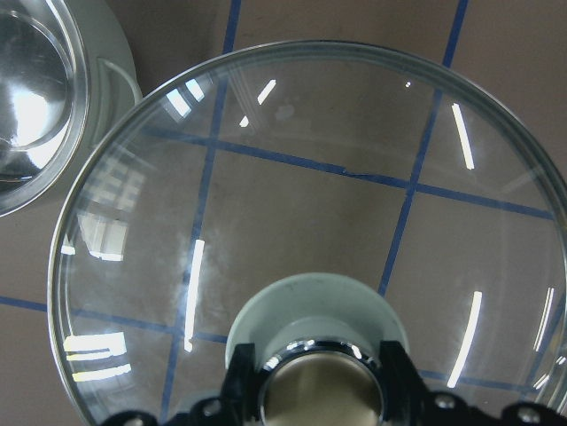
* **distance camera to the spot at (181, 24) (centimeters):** 43.2
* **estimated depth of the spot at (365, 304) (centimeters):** 15.6
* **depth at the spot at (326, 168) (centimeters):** 46.3
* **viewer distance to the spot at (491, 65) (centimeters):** 45.4
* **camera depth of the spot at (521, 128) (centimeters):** 18.4
